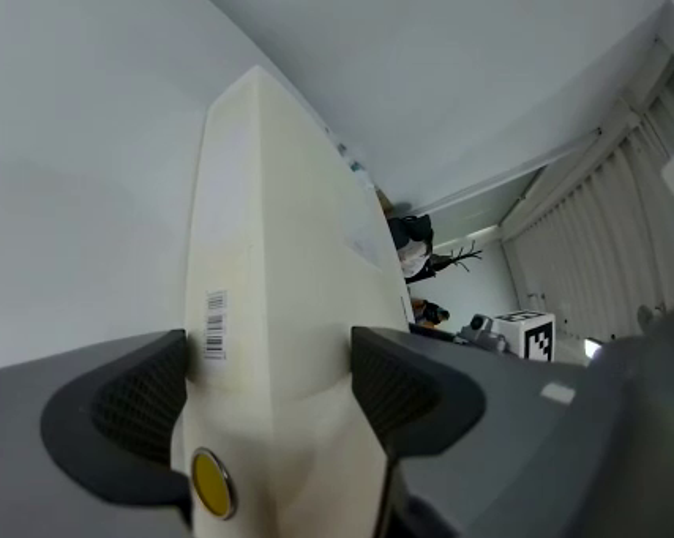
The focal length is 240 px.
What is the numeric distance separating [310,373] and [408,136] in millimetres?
931

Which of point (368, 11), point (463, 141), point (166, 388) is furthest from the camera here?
point (463, 141)

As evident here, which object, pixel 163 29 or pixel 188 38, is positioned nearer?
pixel 163 29

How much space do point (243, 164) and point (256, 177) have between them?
0.01 m

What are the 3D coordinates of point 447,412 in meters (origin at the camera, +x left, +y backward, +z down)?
(-0.027, -0.054, 0.034)

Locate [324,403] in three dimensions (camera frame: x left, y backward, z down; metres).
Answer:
(0.003, -0.094, 0.054)

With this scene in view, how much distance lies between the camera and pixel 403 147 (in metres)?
0.87

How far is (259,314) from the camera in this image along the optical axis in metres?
0.08

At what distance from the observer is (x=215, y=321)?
3.35 inches

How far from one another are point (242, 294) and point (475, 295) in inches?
213.03

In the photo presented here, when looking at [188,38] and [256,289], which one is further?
[188,38]

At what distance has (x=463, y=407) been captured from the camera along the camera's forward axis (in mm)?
52

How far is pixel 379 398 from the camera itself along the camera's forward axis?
84mm

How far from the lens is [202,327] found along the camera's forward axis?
0.09 meters

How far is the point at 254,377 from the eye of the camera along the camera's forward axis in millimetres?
73

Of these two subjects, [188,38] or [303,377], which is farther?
[188,38]

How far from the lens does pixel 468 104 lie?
28.13 inches

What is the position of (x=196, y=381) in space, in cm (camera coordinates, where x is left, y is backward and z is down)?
(5.2, -8.1, 4.6)

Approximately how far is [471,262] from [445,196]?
3.69 m

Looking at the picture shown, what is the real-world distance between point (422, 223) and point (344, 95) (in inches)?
47.23

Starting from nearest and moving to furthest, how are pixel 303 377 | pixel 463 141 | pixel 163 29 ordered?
pixel 303 377, pixel 163 29, pixel 463 141

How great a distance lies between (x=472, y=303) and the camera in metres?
4.67

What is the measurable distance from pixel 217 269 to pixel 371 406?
3.19 inches
